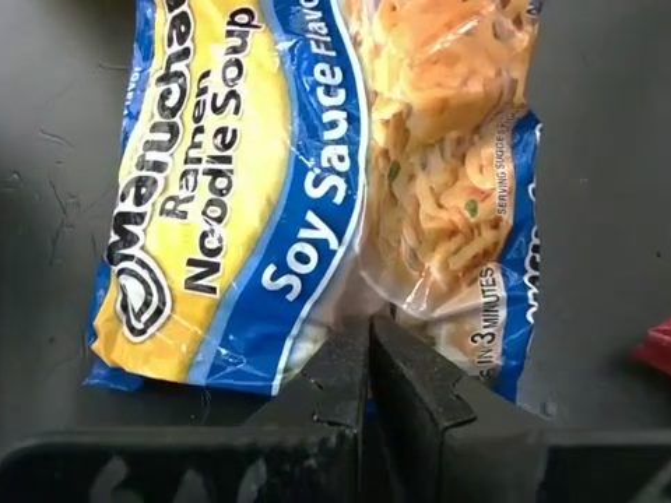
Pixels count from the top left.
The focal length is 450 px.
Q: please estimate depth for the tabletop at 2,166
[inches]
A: Approx. 6.3 inches.
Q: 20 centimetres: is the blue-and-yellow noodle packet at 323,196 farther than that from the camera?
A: No.
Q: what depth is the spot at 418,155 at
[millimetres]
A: Approx. 97 millimetres.
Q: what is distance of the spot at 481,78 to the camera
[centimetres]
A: Approx. 9.7 centimetres.
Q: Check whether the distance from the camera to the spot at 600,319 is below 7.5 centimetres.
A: No.
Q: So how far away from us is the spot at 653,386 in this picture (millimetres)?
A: Approx. 98 millimetres.
